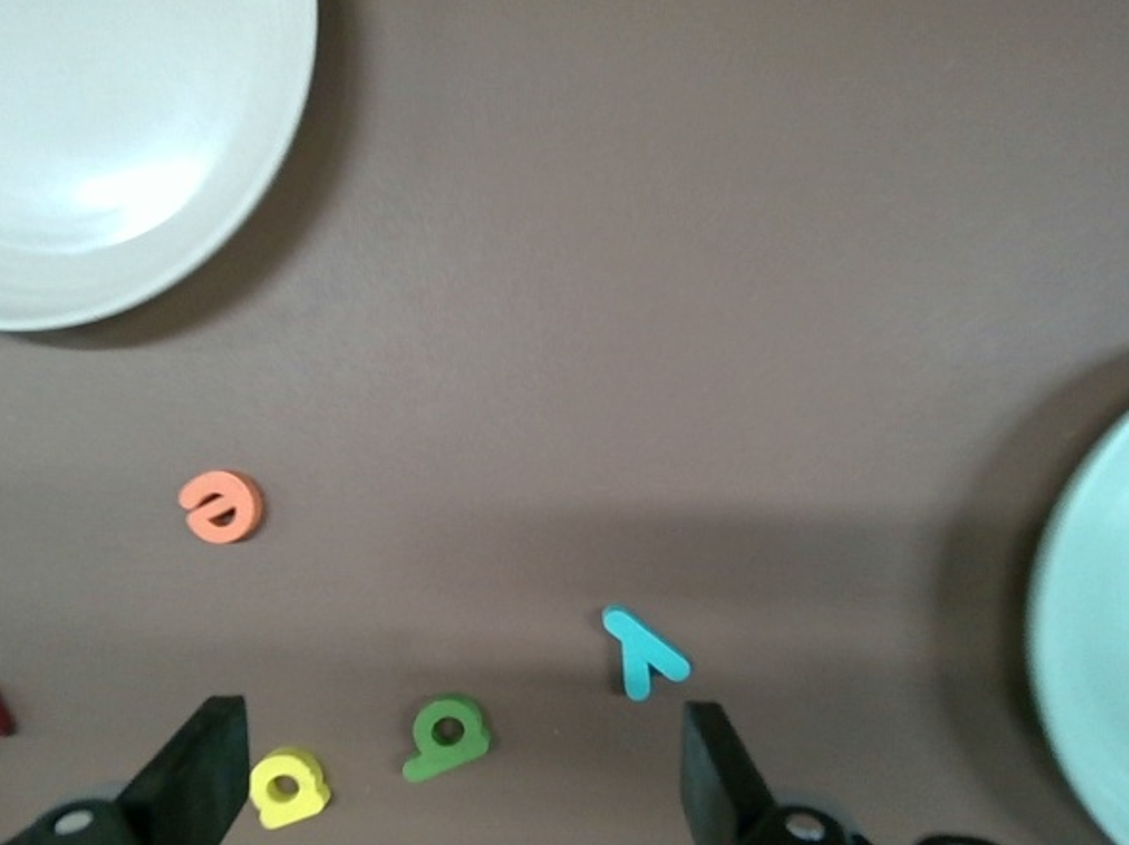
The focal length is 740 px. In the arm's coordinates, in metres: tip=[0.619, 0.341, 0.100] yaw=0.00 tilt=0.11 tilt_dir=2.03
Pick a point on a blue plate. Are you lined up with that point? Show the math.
Blue plate: pixel (1080, 591)
Where the gripper would land: (501, 610)
Gap right in the image ≈ 0.192 m
Gap up in the image ≈ 0.009 m
Image right, in the arm's axes = (cos(yaw), sin(yaw)) = (cos(0.00), sin(0.00)) = (1.000, 0.000)
Image up, in the arm's axes = (-sin(yaw), cos(yaw)) = (0.000, 1.000)
Move = gap right × image right + gap up × image up = 0.192 × (1.000, 0.000) + 0.009 × (0.000, 1.000) = (0.192, 0.009) m
New position = tip + move = (0.619, 0.341) + (0.192, 0.009) = (0.811, 0.350) m
Length of the move = √(0.192² + 0.009²) = 0.192 m
Lined up (within 0.02 m)? 0.192 ≥ 0.02, so no
